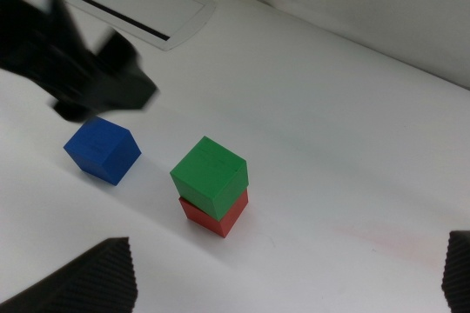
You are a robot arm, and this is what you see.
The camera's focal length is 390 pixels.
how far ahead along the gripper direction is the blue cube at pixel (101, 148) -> 309 mm
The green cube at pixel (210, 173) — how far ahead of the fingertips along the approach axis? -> 235 mm
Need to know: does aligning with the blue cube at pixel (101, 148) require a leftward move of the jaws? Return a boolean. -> true
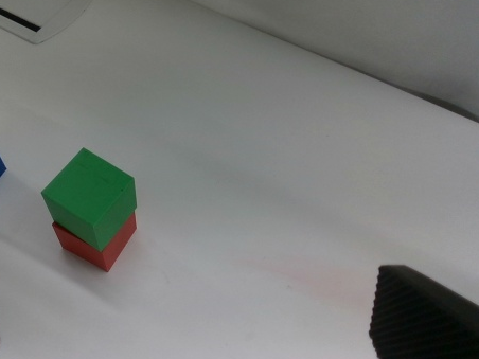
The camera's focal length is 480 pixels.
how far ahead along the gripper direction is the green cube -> 235 mm
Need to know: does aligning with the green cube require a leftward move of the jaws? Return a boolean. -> true
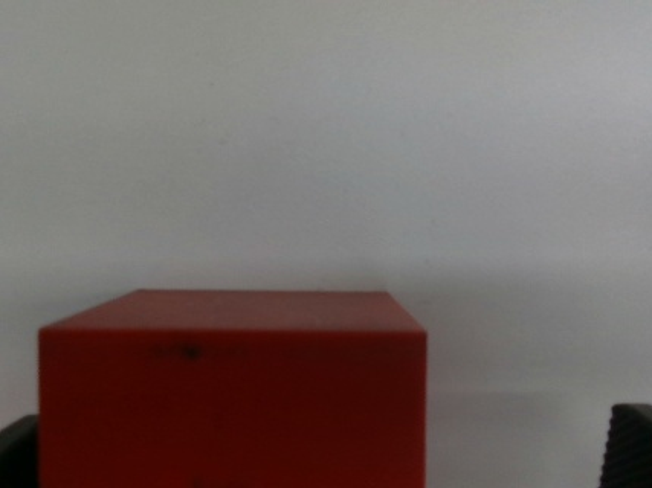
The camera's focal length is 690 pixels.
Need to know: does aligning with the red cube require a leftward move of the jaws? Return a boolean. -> true
